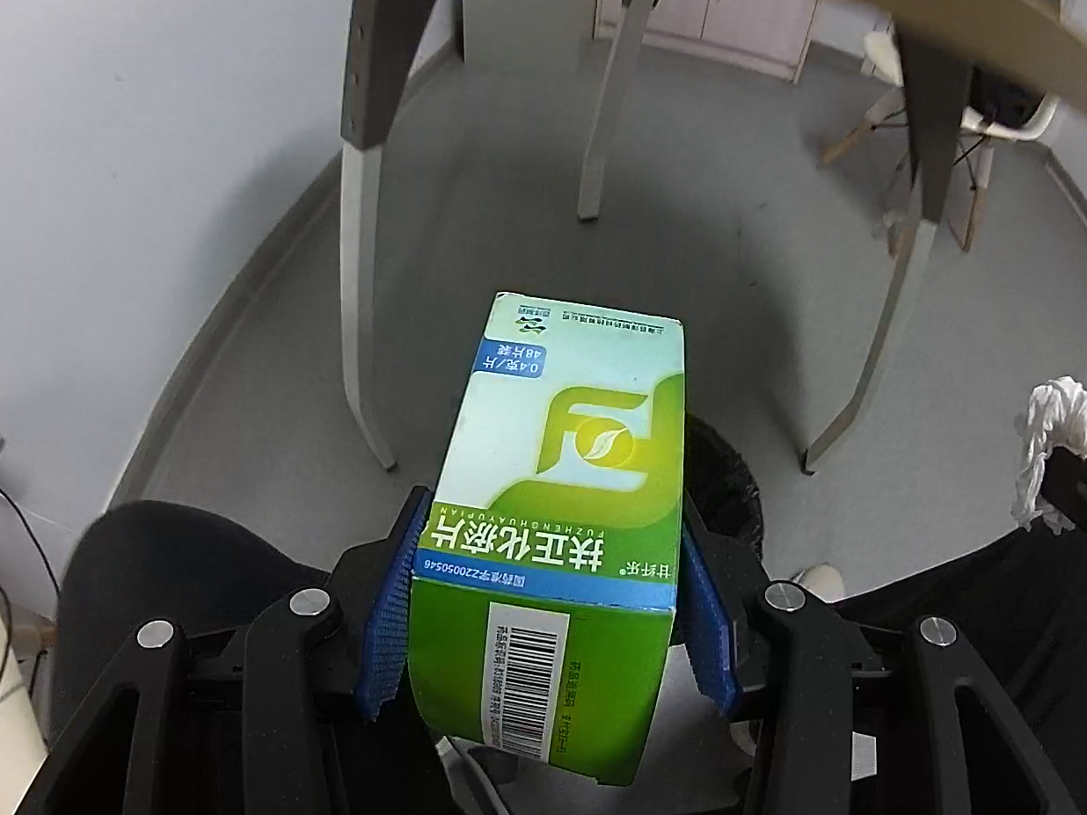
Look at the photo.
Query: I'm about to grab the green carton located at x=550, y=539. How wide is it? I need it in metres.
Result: My estimate is 0.045 metres.
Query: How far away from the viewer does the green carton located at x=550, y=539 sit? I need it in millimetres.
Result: Around 91 millimetres.
